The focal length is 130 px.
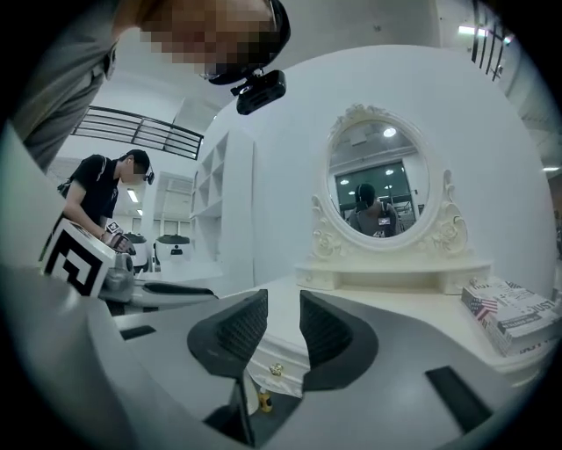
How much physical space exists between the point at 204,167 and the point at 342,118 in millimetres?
1426

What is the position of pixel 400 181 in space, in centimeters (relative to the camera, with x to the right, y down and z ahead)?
(48.7, -19.0, 42.8)

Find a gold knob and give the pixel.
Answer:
(276,370)

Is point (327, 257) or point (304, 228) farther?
point (304, 228)

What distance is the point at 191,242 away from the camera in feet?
4.257

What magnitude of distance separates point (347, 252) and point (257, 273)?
0.649 meters

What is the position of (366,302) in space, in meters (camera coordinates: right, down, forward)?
(0.250, 0.227, 0.329)

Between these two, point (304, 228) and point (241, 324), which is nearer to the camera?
point (241, 324)

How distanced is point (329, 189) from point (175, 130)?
12.317ft

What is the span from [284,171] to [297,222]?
349mm

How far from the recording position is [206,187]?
1.232 m

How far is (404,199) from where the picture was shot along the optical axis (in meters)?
0.419

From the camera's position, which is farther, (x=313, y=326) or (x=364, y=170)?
(x=364, y=170)

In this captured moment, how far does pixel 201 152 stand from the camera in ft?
7.683

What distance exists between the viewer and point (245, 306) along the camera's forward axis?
0.080 meters

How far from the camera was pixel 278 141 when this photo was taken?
0.865m

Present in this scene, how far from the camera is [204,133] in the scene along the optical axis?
2.678 meters

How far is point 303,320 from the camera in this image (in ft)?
0.309
